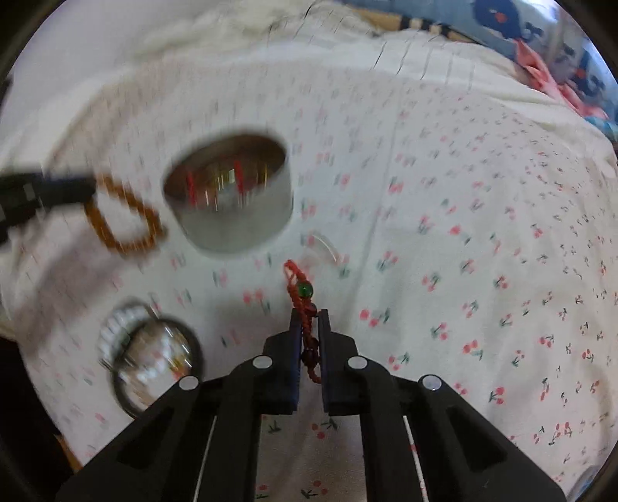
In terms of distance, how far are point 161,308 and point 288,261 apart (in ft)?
0.346

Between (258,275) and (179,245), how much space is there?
0.080m

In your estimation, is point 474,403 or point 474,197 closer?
point 474,403

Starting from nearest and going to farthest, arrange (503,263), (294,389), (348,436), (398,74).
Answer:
1. (294,389)
2. (348,436)
3. (503,263)
4. (398,74)

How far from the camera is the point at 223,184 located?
203 mm

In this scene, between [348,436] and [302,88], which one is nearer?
[348,436]

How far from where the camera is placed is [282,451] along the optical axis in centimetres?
9.2

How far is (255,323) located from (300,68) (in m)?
0.476

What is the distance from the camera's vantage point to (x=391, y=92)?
28.4 cm

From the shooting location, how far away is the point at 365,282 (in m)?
0.150

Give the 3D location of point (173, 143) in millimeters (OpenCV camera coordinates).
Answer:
(-180, -154, 250)

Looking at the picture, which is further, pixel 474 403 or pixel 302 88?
pixel 302 88

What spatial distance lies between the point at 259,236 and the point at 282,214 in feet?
0.076

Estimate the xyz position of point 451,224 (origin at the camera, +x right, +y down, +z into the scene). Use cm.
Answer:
(11.0, -2.7, 16.0)

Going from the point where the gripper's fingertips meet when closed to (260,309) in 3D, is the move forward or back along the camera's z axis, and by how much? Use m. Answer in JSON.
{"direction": "forward", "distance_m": 0.020}

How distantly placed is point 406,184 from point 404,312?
0.370ft

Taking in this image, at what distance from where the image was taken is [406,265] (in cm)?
15.0

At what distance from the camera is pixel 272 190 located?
145 mm

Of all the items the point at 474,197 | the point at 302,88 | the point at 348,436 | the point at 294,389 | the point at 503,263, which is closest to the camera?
the point at 294,389

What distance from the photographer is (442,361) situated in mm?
123

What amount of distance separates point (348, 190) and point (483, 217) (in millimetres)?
120

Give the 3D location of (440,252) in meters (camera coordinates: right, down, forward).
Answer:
(0.092, -0.005, 0.150)

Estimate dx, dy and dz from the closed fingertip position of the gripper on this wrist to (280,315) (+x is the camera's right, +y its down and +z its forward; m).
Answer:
(-0.020, -0.001, 0.018)

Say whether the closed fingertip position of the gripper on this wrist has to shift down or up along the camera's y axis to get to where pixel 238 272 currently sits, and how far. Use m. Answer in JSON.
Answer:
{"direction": "up", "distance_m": 0.027}

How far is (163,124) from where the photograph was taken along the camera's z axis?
0.904 ft

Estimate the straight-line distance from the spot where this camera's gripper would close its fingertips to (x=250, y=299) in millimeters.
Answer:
48

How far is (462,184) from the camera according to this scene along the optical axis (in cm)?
18.3
